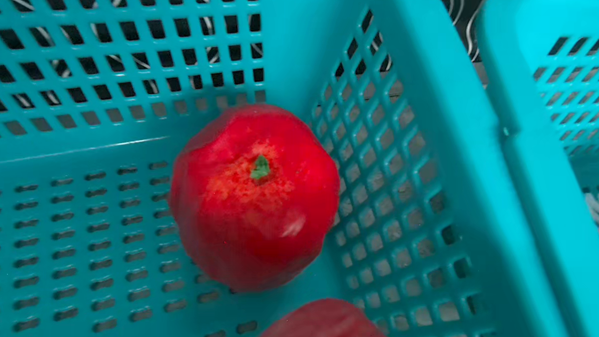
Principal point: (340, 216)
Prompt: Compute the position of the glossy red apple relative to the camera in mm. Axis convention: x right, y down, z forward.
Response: (-28, -2, 117)

